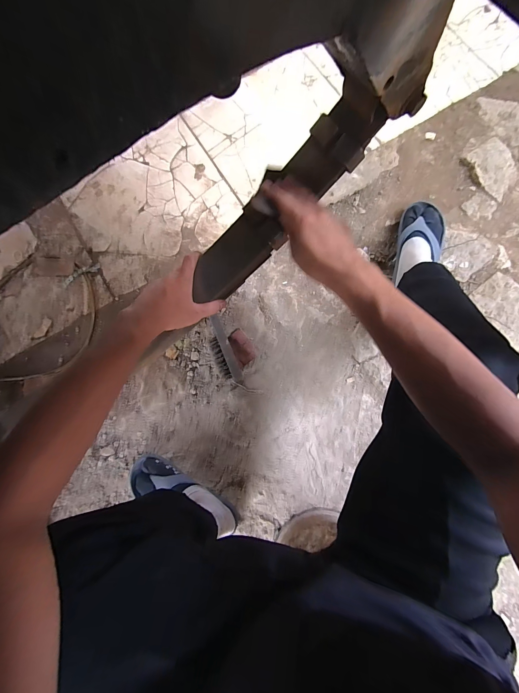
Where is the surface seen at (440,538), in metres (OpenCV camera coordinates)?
(0.203, 0.216, 0.315)

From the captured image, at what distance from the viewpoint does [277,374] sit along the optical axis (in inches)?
26.35

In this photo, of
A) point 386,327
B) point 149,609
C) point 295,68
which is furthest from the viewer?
point 295,68

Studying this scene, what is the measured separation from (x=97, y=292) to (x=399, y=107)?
2.276 ft

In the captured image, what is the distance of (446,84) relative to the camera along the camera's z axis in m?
0.79

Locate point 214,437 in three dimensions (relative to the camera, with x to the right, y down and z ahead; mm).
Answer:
(-103, 209, 645)

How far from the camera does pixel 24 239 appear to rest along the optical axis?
2.416 feet

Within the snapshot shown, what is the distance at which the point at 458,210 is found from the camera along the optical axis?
0.73 metres

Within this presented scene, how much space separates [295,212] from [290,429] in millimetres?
483

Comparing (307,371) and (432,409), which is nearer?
(432,409)

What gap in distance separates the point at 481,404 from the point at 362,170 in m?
0.72

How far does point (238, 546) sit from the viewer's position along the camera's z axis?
0.35 metres

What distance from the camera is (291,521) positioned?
2.051ft

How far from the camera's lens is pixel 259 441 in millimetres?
646

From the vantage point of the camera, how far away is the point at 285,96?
79.0cm

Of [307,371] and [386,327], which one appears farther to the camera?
[307,371]

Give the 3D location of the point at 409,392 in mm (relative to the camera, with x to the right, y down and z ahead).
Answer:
(161, 50, 302)

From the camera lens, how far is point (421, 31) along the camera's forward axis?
23.5cm

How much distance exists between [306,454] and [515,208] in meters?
0.83

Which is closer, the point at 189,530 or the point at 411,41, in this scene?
the point at 411,41

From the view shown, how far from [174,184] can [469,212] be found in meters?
0.78

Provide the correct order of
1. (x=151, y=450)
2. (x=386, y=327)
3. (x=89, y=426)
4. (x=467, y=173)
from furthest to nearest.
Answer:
(x=467, y=173)
(x=151, y=450)
(x=386, y=327)
(x=89, y=426)

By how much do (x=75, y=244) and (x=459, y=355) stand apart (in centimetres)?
86.2
